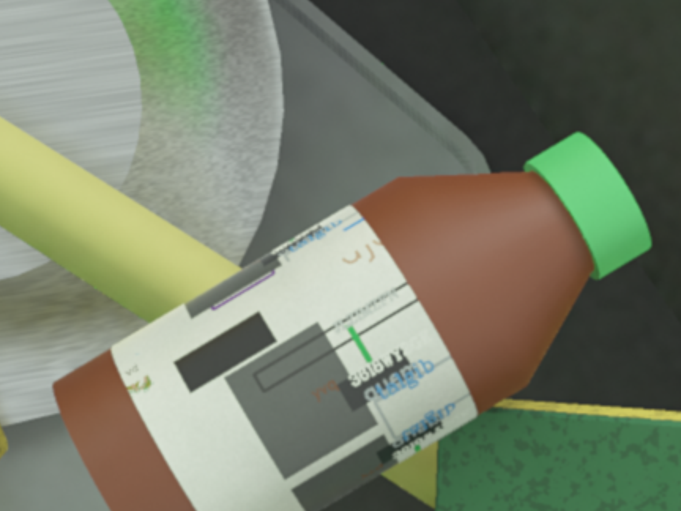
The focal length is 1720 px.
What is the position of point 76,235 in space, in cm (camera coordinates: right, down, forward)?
(-6.8, -0.5, 43.7)

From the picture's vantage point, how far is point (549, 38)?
0.51 m

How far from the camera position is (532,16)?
1.684 feet

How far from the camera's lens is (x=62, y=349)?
1.676ft

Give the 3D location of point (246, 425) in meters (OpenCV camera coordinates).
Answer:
(-0.019, 0.035, 0.352)

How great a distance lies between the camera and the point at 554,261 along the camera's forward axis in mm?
367

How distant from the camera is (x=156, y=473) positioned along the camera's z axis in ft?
1.15

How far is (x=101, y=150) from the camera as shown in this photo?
522 millimetres

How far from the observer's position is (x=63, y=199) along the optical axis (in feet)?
1.44

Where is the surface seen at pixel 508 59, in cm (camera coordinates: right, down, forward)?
(5.3, -6.2, 55.0)

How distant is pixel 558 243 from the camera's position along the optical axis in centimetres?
36.8

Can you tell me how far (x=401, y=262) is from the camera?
0.36m
